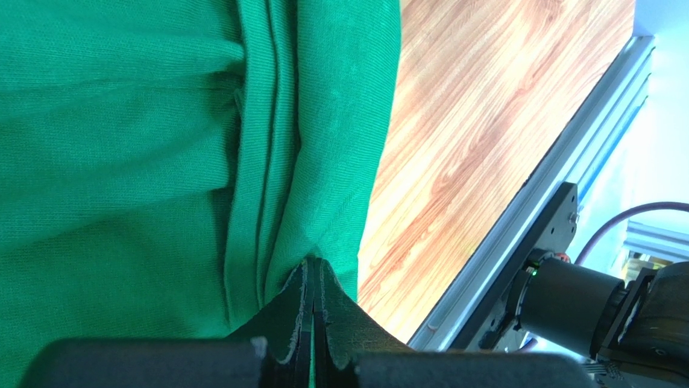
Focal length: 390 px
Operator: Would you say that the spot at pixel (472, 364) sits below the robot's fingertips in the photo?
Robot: Yes.
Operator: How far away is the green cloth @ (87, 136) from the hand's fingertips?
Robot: 8.7 cm.
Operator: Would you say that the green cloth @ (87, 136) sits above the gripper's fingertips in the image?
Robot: Yes.
